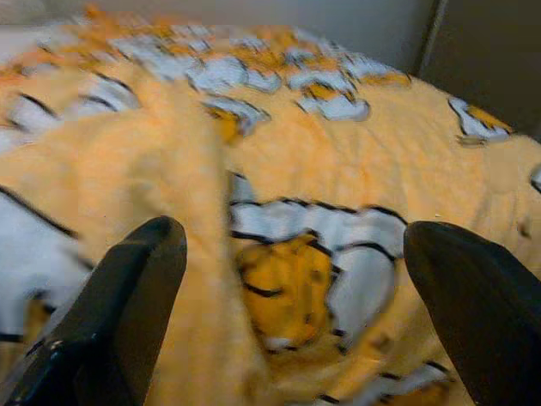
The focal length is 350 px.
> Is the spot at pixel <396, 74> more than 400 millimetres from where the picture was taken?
yes
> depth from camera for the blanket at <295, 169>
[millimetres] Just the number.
391
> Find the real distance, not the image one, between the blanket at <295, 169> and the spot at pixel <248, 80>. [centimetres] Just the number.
33
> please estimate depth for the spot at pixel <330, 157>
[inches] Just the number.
16
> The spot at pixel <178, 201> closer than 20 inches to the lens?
yes
